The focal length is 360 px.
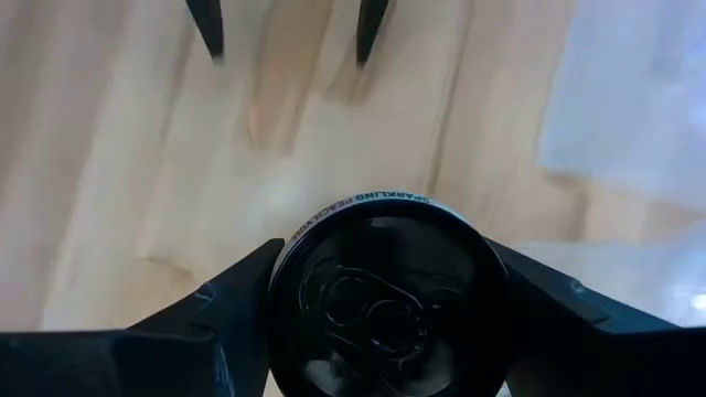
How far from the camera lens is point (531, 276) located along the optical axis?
7.7 cm

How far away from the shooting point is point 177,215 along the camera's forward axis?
0.252 metres

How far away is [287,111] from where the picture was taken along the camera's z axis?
0.849 ft

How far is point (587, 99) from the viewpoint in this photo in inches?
10.67

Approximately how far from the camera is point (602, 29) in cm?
27.4

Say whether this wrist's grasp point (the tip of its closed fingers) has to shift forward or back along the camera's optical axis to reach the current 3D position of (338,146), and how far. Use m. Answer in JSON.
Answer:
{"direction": "forward", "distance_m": 0.151}

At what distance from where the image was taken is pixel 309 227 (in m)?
0.083

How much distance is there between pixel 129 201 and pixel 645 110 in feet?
1.283

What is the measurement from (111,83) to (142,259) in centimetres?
12.7

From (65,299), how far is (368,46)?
0.860 feet

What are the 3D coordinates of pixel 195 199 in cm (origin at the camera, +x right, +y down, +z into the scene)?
(-10.9, 0.1, 25.3)

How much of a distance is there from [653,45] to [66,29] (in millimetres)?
438

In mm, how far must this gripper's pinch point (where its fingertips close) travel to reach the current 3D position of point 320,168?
158

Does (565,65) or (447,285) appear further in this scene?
(565,65)

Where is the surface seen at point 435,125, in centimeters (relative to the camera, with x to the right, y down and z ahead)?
(6.3, -5.4, 26.4)

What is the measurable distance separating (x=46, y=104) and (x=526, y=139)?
1.139 ft

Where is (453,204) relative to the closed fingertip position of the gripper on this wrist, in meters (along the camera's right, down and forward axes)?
(0.066, -0.013, 0.154)

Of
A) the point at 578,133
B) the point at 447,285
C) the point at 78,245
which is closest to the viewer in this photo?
the point at 447,285

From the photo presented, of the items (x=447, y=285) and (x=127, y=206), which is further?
(x=127, y=206)

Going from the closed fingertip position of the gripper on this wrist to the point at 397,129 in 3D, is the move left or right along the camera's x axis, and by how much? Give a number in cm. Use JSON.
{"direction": "right", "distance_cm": 2.5}

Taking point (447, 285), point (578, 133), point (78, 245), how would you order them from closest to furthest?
point (447, 285)
point (78, 245)
point (578, 133)

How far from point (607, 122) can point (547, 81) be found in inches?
2.22

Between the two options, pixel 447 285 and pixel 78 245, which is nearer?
pixel 447 285

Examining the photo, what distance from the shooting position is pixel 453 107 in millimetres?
265

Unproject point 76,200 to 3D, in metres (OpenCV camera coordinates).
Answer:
(-0.191, 0.002, 0.248)

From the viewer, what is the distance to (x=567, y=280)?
0.250 feet

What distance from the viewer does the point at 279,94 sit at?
259mm
